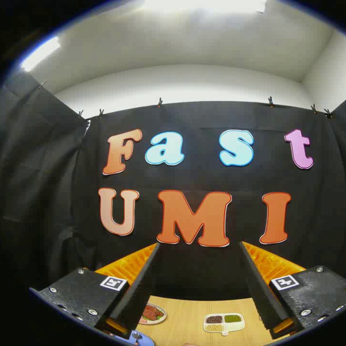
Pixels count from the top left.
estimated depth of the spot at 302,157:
58.6 cm
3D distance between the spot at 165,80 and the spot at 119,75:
71.7 cm
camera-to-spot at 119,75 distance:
158.8 cm
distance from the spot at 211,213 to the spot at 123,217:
45.9 cm
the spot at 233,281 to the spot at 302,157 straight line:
80.3 cm
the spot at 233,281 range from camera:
54.9 cm
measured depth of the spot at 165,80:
146.3 cm
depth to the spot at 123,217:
79.1 cm
